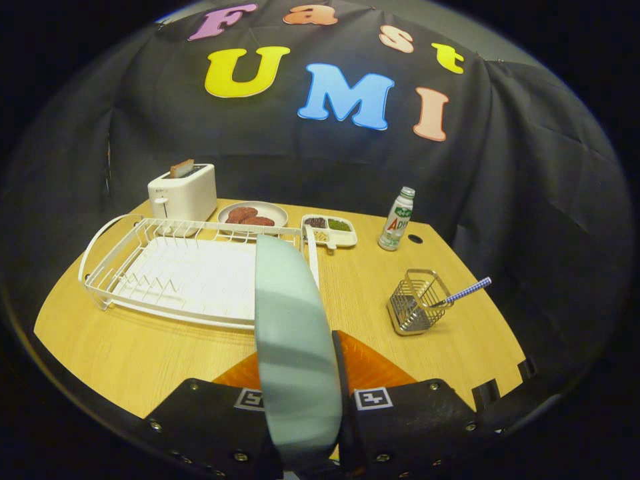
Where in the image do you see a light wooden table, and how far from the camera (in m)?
[153,347], 0.219 m

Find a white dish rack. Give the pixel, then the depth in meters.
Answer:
(179, 273), 0.363 meters

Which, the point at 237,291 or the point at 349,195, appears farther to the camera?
the point at 349,195

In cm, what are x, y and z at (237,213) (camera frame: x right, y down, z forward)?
(-23.4, -8.8, 58.9)

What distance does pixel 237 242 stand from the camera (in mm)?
496

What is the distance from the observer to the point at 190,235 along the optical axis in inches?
18.35

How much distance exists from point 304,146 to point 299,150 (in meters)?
0.026

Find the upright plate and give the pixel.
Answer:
[293, 334]

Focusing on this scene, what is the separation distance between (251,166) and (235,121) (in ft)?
0.699

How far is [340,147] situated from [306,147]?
0.128 m

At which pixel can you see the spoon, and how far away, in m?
[467,292], 0.264 m

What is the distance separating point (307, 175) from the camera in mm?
796

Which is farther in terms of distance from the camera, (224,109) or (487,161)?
(487,161)

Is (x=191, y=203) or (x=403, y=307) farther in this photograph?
(x=191, y=203)

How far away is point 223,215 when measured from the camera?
56.9 cm

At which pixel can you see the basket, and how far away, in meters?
(417, 303), 0.319 meters

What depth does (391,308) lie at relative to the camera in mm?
369

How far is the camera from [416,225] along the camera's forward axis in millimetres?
828

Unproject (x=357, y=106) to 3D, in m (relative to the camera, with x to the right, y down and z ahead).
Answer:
(0.141, -0.582, 0.672)

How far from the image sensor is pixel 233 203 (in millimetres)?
689

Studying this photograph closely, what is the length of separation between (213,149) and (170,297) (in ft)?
2.061

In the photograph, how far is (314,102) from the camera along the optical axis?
2.112 ft
